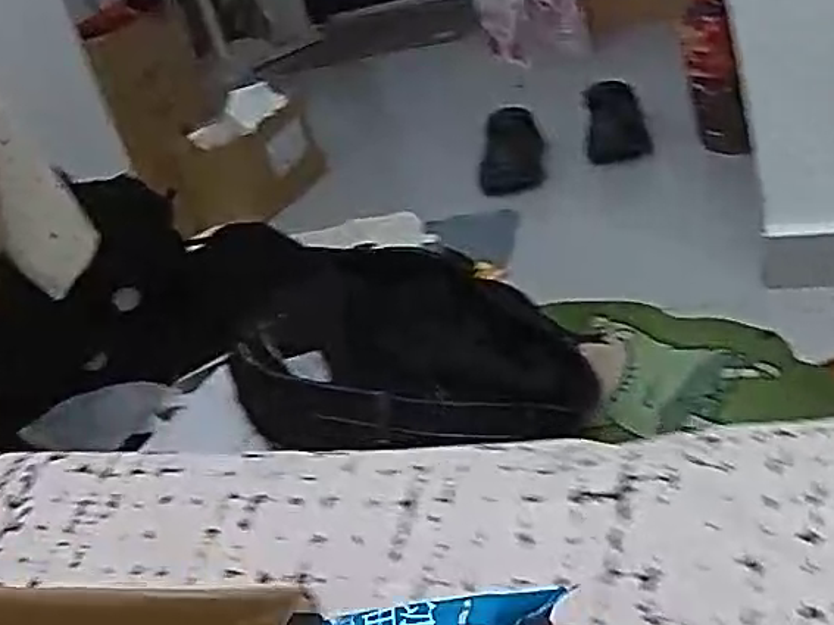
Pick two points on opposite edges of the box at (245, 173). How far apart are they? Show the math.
Actual size ≈ 22.6 cm
Opposite edges: (206, 122), (277, 214)
Apparent size = √((277 - 206)² + (214 - 122)²) = 116 px
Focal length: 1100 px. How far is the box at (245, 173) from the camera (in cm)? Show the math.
Distance from the camera = focal length × actual size / apparent size = 1100 × 22.6 / 116 = 214.3 cm
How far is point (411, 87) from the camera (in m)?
2.510
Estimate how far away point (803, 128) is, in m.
1.287
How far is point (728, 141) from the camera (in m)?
1.717
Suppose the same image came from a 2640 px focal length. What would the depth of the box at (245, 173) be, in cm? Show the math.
Distance from the camera = focal length × actual size / apparent size = 2640 × 22.6 / 116 = 514.3 cm
